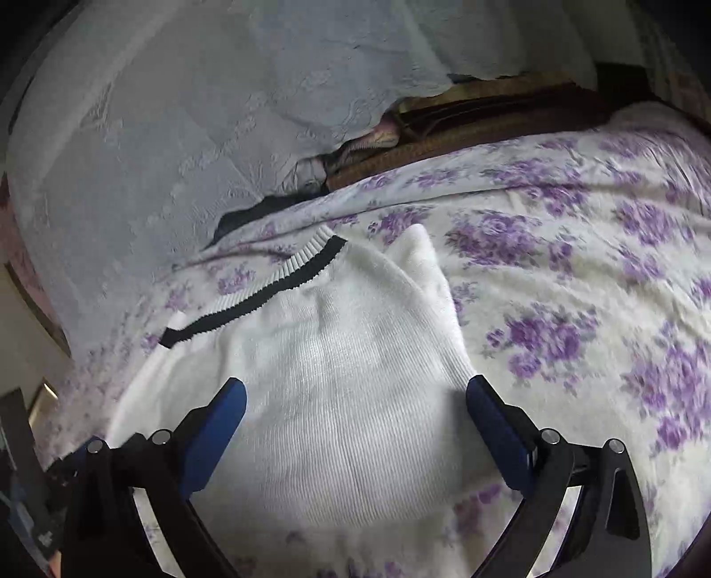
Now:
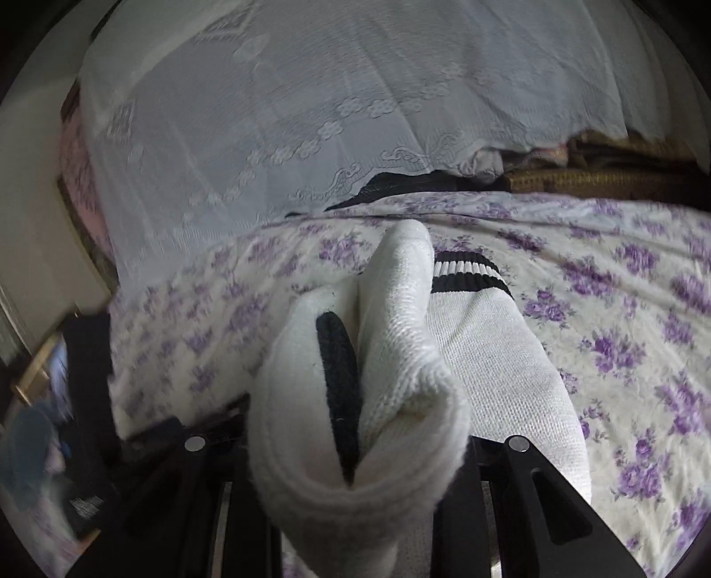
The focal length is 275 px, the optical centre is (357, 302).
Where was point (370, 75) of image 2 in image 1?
[195, 132]
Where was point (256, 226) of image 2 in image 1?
[153, 283]
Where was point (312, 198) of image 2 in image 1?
[183, 249]
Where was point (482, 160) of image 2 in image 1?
[301, 173]
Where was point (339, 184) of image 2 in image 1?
[198, 233]
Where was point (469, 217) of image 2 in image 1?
[248, 244]
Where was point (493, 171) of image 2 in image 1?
[315, 180]
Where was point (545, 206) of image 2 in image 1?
[304, 210]
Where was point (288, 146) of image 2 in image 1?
[154, 212]
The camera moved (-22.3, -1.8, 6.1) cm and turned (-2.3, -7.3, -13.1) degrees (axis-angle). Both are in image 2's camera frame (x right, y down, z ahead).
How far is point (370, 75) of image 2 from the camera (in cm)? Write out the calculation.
Same point in image 1: (195, 132)
Lens distortion: too large to triangulate
Estimated depth: about 38.5 cm
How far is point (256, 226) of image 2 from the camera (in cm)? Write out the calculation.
Same point in image 1: (153, 283)
Lens distortion: too large to triangulate
Estimated depth: about 63.1 cm
